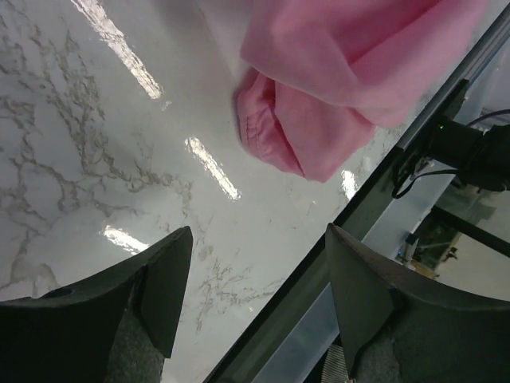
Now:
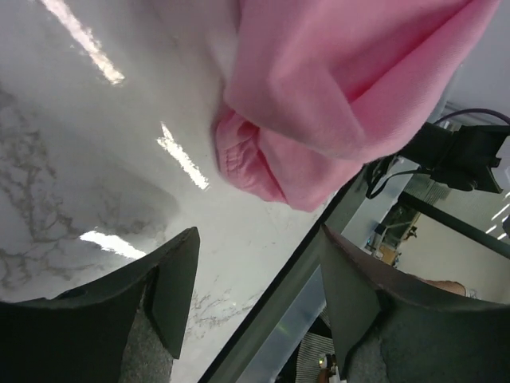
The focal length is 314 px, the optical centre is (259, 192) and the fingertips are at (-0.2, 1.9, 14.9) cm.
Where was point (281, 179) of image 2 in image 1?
[296, 147]
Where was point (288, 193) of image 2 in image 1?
[302, 161]
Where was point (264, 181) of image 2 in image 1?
[282, 151]
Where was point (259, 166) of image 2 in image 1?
[276, 136]
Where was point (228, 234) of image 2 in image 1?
[248, 207]
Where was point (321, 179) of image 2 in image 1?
[332, 145]
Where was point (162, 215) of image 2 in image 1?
[188, 173]
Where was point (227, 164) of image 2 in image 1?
[247, 132]
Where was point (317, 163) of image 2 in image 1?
[327, 129]
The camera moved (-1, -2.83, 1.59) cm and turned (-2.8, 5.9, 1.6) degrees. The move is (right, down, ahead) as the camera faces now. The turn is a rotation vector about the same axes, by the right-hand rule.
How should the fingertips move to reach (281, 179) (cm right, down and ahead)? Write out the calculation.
Match in image 1: (296, 147)
Lens distortion: small
Corrected for the turn = (296, 147) rotated by (2.8, -5.9, -1.6) degrees = (262, 131)
Disparity in y = 131 - 179 = -48 px
Pixels from centre = 131 - 192 = -61 px
Depth = (focal length * move down - pixels from centre * move ahead) / disparity = (314 * (-2.83) - (-61) * 1.59) / (-48) = (-888.62 - (-96.99)) / (-48) = -791.63 / (-48) = 16.5 cm
Right of the camera = (x - centre x) * depth / focal length = (281 - 259) * 16.5 / 314 = 1.2 cm
Down from the camera = (y - centre y) * depth / focal length = (179 - 192) * 16.5 / 314 = -0.7 cm
From the fingertips = (right, down, depth) - fingertips = (1.2, -0.7, 16.5) - (-0.2, 1.9, 14.9) = (1.4, -2.6, 1.6) cm
Would closing now pinch that exact spot? no
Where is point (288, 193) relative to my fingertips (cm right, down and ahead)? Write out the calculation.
Match in image 1: (302, 161)
Lens distortion: small
Corrected for the turn = (302, 161) rotated by (2.8, -5.9, -1.6) degrees = (268, 145)
Disparity in y = 145 - 193 = -48 px
Pixels from centre = 145 - 192 = -47 px
Depth = (focal length * move down - pixels from centre * move ahead) / disparity = (314 * (-2.83) - (-47) * 1.59) / (-48) = (-888.62 - (-74.73)) / (-48) = -813.89 / (-48) = 17.0 cm
Right of the camera = (x - centre x) * depth / focal length = (288 - 259) * 17.0 / 314 = 1.6 cm
Down from the camera = (y - centre y) * depth / focal length = (193 - 192) * 17.0 / 314 = 0.1 cm
From the fingertips = (right, down, depth) - fingertips = (1.6, 0.1, 17.0) - (-0.2, 1.9, 14.9) = (1.8, -1.8, 2.1) cm
Would closing now pinch that exact spot? no
